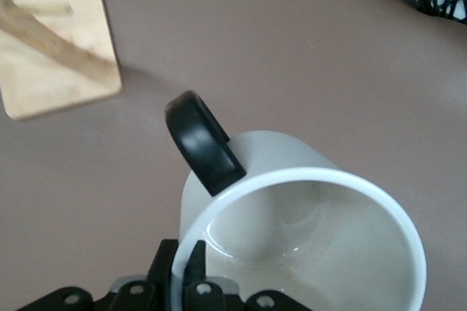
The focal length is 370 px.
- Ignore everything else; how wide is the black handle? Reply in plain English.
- The breadth of the black handle is about 16mm.
